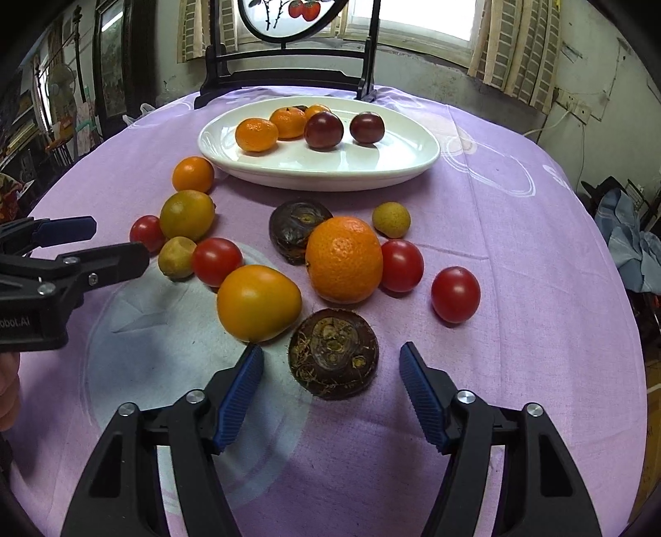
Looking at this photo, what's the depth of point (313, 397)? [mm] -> Around 111 mm.
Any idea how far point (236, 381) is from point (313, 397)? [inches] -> I'd say 1.6 in.
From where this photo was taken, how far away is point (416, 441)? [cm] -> 9.9 cm from the camera.
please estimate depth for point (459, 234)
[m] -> Approximately 0.186 m.
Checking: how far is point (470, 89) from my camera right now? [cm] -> Roughly 67.6 cm from the viewpoint.
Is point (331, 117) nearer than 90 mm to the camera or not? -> Nope
